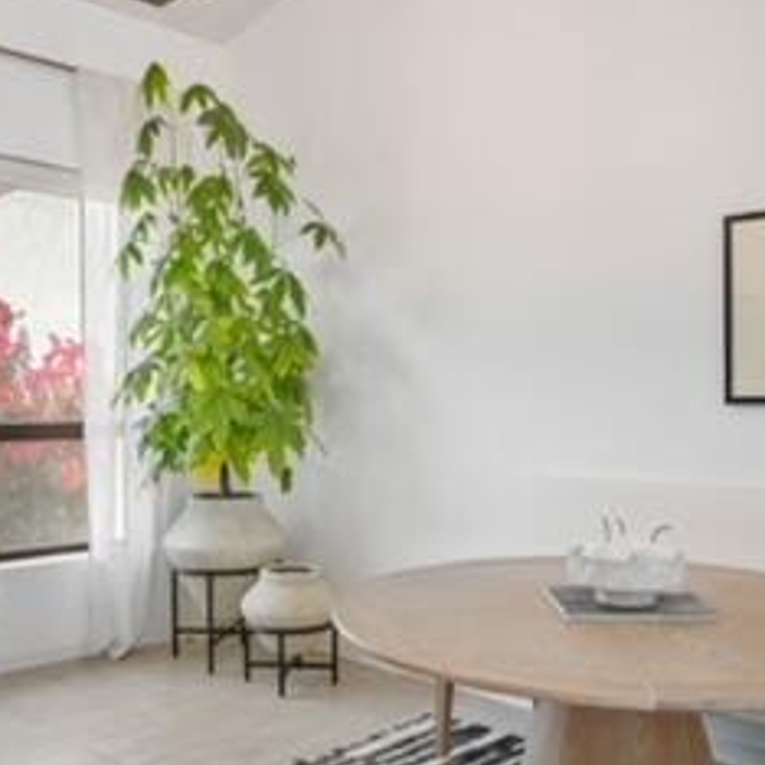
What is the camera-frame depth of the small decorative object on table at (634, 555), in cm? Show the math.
Opposite edges: (566, 562), (686, 562)
Actual size across the line of sight ~ 24.1 cm
Size in the image = 686 - 566 = 120 px
Focal length ~ 940 px
Distance = focal length * actual size / size in the image = 940 * 24.1 / 120 = 188.8 cm
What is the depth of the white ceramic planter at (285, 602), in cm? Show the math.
Opposite edges: (241, 597), (331, 597)
Actual size across the line of sight ~ 35.0 cm
Size in the image = 331 - 241 = 90 px
Distance = focal length * actual size / size in the image = 940 * 35.0 / 90 = 365.6 cm
